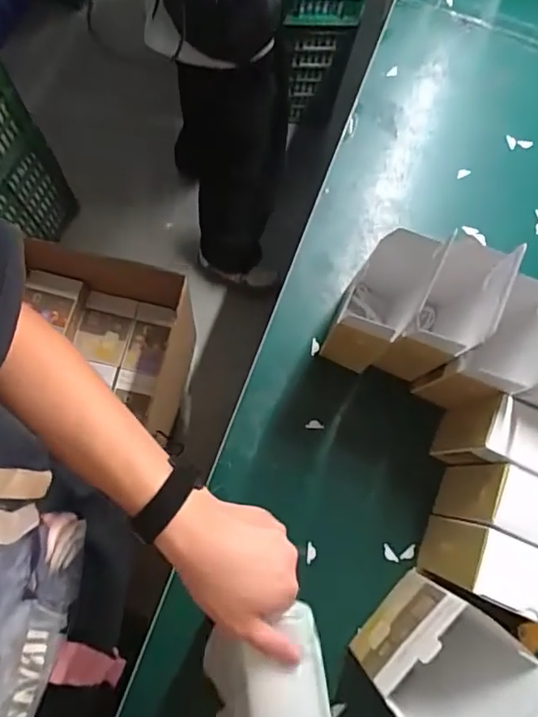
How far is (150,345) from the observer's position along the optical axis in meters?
1.21

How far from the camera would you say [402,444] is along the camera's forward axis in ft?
2.47

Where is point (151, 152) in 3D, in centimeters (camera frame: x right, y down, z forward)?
(-37.2, -65.1, 163.6)

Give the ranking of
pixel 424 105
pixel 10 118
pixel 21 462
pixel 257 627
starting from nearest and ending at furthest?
pixel 21 462
pixel 257 627
pixel 424 105
pixel 10 118

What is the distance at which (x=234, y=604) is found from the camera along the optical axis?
16.33 inches

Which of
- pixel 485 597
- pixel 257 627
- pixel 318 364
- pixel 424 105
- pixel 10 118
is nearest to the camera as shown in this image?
pixel 257 627

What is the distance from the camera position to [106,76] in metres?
1.50

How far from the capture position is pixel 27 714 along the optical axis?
0.40m

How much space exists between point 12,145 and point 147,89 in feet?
1.66

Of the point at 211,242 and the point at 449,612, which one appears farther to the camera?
the point at 211,242

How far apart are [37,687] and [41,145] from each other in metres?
1.15

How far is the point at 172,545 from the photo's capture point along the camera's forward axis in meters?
0.41

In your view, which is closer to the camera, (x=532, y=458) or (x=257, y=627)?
(x=257, y=627)

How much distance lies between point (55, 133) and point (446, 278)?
1422 millimetres

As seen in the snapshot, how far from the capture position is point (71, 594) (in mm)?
452

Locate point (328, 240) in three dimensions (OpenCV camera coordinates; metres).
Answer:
(0.089, -0.179, 0.799)

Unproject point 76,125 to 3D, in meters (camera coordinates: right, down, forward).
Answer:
(-0.597, -0.723, 1.593)

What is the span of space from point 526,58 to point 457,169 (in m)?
0.25

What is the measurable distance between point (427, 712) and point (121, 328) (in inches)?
35.49

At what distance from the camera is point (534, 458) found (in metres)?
0.59

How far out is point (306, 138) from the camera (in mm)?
1701

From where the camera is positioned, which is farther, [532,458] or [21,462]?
[532,458]

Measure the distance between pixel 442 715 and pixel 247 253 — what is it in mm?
1206
